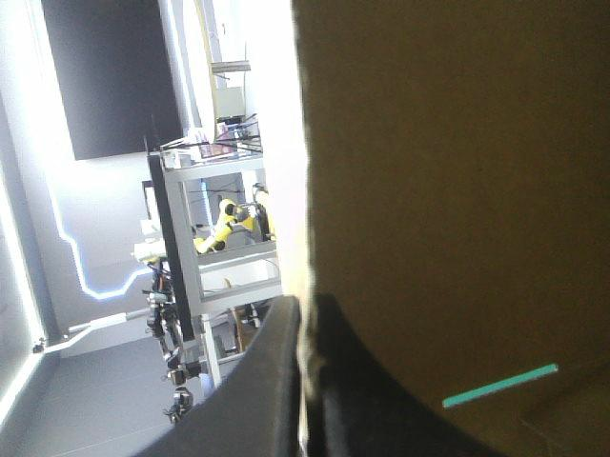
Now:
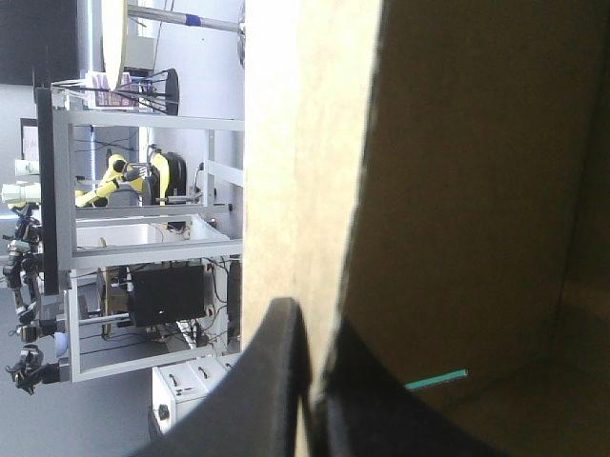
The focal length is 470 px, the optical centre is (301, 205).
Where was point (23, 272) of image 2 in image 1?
[164, 321]
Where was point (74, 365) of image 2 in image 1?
hidden
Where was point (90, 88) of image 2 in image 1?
[193, 143]
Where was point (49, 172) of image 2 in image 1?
[168, 227]
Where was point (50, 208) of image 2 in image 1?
[174, 260]
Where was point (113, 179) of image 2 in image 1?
[227, 222]
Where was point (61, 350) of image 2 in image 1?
[207, 389]
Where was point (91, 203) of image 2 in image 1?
[212, 248]
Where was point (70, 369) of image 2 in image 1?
hidden
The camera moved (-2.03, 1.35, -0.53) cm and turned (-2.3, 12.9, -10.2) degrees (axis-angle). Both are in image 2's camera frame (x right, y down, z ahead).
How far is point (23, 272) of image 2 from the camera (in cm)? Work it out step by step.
In image 1: (164, 321)
Lens distortion: small
With the camera's turn undone = (164, 321) rotated by (2.3, -12.9, 10.2) degrees = (22, 274)
Disparity in y = 274 - 272 = 2 px, too small to triangulate
Depth ≈ 340.8 cm
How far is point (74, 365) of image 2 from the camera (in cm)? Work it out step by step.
In image 1: hidden, so can't triangulate
Depth ≈ 343.5 cm
